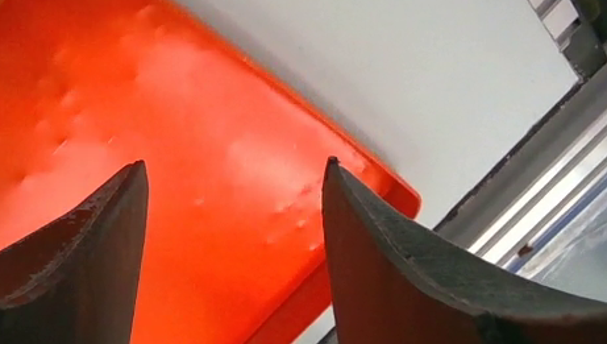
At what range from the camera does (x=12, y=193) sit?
174 millimetres

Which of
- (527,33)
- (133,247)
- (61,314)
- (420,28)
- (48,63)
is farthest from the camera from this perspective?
(527,33)

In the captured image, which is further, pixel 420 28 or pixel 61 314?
pixel 420 28

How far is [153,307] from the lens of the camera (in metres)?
0.243

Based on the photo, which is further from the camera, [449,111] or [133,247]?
[449,111]

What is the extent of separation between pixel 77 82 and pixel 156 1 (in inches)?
1.33

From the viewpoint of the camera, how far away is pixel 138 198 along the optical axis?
0.132 meters

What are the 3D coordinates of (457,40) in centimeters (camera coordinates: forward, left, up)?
(23.4, -6.2, 5.4)

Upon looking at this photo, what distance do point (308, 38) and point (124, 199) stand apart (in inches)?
4.06

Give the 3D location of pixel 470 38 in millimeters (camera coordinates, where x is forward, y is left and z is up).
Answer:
(236, -68, 55)

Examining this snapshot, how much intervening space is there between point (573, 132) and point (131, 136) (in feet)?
0.814

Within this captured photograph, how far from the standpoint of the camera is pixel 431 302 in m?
0.073

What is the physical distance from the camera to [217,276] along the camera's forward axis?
25.1cm

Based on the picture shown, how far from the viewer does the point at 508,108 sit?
11.02 inches

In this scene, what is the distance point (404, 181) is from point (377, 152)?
2.5 cm

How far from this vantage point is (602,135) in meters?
0.335

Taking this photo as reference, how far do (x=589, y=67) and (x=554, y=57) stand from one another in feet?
0.179

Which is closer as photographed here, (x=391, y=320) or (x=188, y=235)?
(x=391, y=320)

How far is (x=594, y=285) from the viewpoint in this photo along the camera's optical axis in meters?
0.468

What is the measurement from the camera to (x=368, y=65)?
0.217m

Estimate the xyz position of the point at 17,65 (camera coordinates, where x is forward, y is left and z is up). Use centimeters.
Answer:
(14.9, 8.0, 3.0)

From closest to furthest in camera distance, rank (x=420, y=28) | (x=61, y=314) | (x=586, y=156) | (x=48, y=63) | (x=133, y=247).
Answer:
(x=61, y=314) < (x=133, y=247) < (x=48, y=63) < (x=420, y=28) < (x=586, y=156)

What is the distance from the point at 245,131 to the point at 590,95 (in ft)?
0.691
